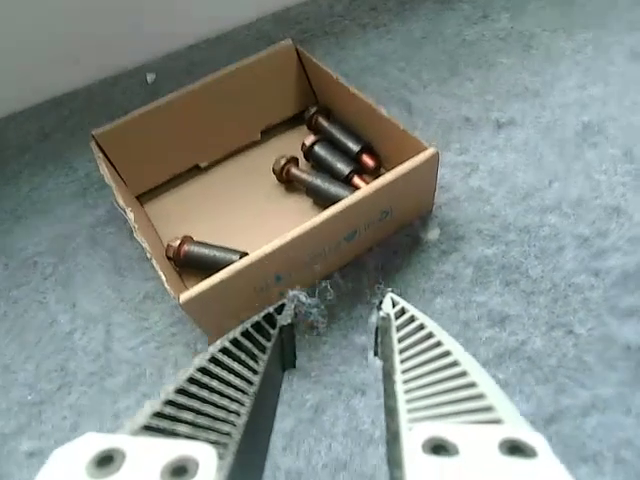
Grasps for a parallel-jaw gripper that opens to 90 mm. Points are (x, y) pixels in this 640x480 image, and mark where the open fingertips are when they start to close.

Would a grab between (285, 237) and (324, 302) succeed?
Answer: Yes

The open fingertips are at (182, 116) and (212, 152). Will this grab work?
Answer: Yes

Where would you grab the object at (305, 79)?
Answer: [[122, 268], [190, 241]]

